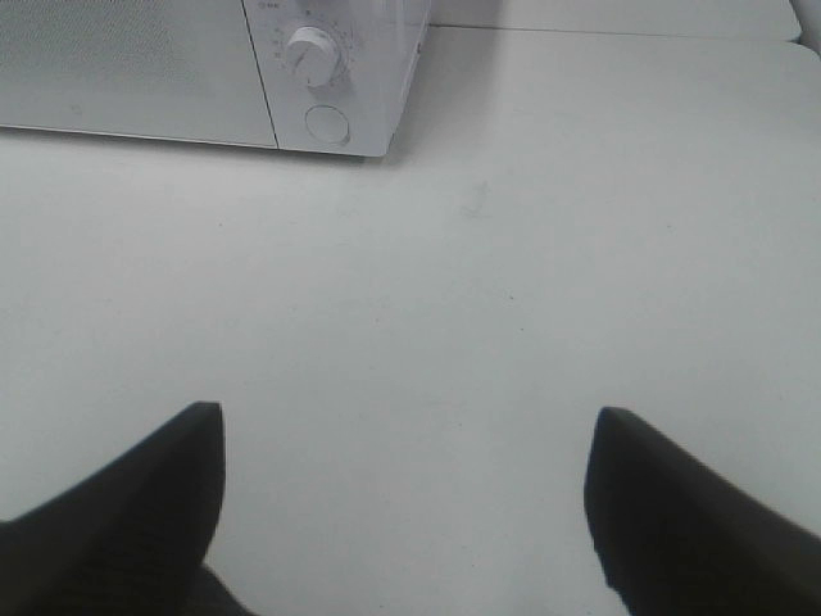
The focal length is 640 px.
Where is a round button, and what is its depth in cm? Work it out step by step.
Location: (326, 122)
Edges: (307, 125), (348, 125)
Apparent span = 348 - 307 = 41 px
Real span ≈ 3.3 cm
Depth = focal length · real span / apparent span = 640 · 3.3 / 41 = 51.5 cm
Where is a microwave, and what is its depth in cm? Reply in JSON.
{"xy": [309, 76], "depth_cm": 45.3}
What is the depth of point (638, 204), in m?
0.496
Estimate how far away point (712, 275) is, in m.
0.449
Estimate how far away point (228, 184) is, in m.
0.534
